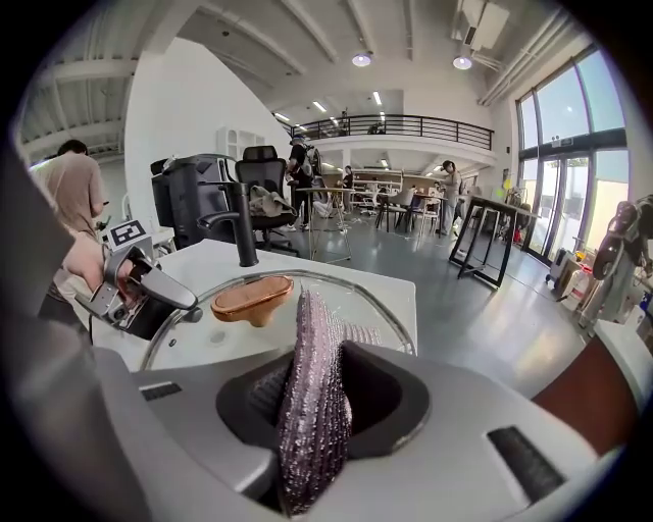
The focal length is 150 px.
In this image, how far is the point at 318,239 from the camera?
2.086m

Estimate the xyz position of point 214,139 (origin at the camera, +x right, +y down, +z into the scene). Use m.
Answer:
(-1.831, -2.015, 1.703)

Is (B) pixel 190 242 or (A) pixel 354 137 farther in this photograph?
(A) pixel 354 137

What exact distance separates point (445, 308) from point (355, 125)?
19.431 ft

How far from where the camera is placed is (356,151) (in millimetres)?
4285

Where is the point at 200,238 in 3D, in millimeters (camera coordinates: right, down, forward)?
(-1134, -235, 1113)

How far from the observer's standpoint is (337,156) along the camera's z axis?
14.567 ft

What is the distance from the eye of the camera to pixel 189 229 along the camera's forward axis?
1067 millimetres

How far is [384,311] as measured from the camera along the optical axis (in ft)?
0.629

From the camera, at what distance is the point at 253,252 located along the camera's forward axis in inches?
12.63

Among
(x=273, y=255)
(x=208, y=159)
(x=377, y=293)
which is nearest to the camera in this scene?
(x=377, y=293)

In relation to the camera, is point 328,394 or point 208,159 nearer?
point 328,394

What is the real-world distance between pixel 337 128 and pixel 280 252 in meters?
5.170

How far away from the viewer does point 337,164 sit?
454.1 centimetres

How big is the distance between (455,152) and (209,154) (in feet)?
19.463

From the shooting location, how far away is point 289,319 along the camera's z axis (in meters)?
0.192

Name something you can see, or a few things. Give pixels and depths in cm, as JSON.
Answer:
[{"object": "purple scourer", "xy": [309, 357], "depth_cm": 8.3}]

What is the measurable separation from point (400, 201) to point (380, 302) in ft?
8.605
